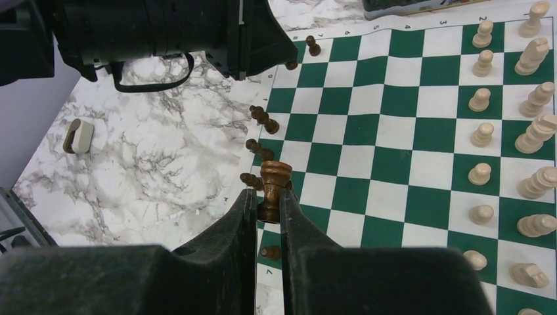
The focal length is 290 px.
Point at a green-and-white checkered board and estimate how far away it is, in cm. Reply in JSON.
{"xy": [374, 116], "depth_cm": 31.8}
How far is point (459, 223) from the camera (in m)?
0.25
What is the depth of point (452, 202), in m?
0.26
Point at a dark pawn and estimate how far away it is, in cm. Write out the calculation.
Position in the image: (314, 46)
Opposite edges: (308, 36), (317, 55)
Span in the image = √((317 - 308)² + (55 - 36)²) = 21 px
Real span ≈ 2.9 cm
Distance = focal length × real span / span in the image = 290 × 2.9 / 21 = 40.0 cm
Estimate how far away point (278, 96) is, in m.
0.38
